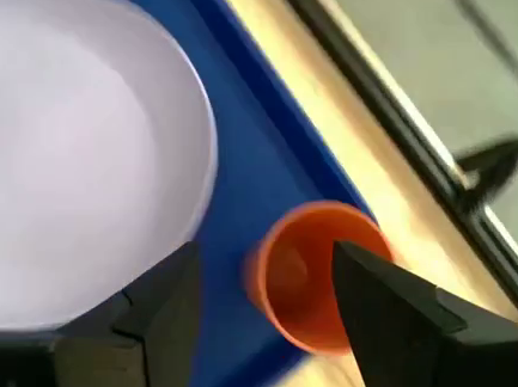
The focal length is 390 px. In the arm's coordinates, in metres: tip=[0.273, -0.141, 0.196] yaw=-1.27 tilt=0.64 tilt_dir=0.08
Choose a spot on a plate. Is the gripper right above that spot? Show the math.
Plate: pixel (31, 133)
Spot straight below the gripper: (208, 280)
Error right in the image ≈ -0.137 m
Error up in the image ≈ 0.108 m
Image right, in the arm's axes = (cos(yaw), sin(yaw)) = (cos(-1.27), sin(-1.27)) = (0.296, -0.955)
Image up, in the arm's axes = (-sin(yaw), cos(yaw)) = (0.955, 0.296)
Move = error right × image right + error up × image up = -0.137 × (0.296, -0.955) + 0.108 × (0.955, 0.296) = (0.063, 0.163) m
Target = tip + move = (0.273, -0.141) + (0.063, 0.163) = (0.336, 0.022) m
Length of the move = √(0.063² + 0.163²) = 0.175 m
Lined up (within 0.02 m)? 0.175 ≥ 0.02, so no
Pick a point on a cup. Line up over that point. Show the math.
Cup: pixel (287, 268)
Spot straight below the gripper: (208, 280)
Error right in the image ≈ 0.064 m
Error up in the image ≈ 0.010 m
Image right, in the arm's axes = (cos(yaw), sin(yaw)) = (cos(-1.27), sin(-1.27)) = (0.296, -0.955)
Image up, in the arm's axes = (-sin(yaw), cos(yaw)) = (0.955, 0.296)
Move = error right × image right + error up × image up = 0.064 × (0.296, -0.955) + 0.010 × (0.955, 0.296) = (0.028, -0.058) m
Target = tip + move = (0.273, -0.141) + (0.028, -0.058) = (0.301, -0.199) m
Length of the move = √(0.028² + (-0.058)²) = 0.064 m
Already lined up (within 0.02 m)? 0.064 ≥ 0.02, so no
